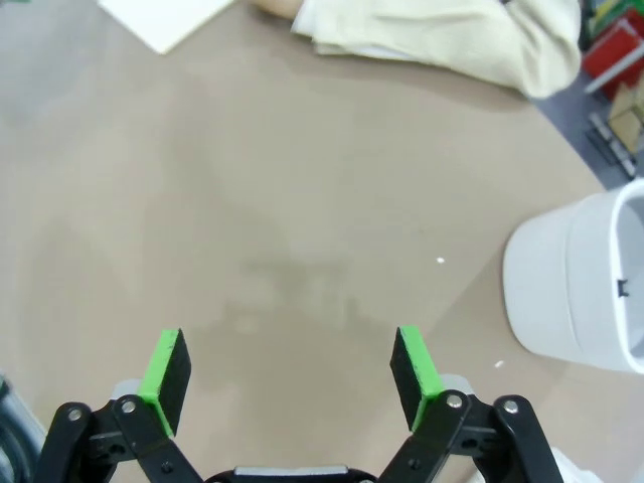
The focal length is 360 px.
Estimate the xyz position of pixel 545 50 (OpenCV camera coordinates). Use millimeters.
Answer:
(215, -193, 268)

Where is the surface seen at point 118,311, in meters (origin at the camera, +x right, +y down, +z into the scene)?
(-0.173, 0.051, 0.274)

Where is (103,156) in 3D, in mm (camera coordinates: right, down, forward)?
(-200, -86, 285)

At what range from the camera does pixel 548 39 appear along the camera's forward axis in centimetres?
26.4

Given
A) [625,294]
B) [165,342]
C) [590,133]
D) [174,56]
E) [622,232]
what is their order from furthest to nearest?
[590,133]
[174,56]
[622,232]
[625,294]
[165,342]

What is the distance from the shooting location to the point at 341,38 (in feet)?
0.923

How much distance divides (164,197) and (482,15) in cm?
32.0

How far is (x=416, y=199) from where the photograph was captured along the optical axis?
301mm

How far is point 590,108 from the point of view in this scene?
1.373 m

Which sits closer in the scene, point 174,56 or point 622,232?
point 622,232

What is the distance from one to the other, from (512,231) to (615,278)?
140 millimetres

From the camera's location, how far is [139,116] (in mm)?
291

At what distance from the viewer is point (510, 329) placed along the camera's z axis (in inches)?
11.65

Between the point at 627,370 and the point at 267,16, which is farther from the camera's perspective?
the point at 267,16

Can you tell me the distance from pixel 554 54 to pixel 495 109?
3.58 inches

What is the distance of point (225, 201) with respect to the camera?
0.290 m

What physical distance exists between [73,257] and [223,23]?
265mm

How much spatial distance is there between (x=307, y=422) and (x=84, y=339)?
20.7cm

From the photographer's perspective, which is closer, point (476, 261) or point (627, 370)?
point (627, 370)

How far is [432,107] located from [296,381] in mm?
270

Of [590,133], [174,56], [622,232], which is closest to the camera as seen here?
[622,232]

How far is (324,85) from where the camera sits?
12.07 inches

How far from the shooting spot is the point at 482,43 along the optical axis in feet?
0.879
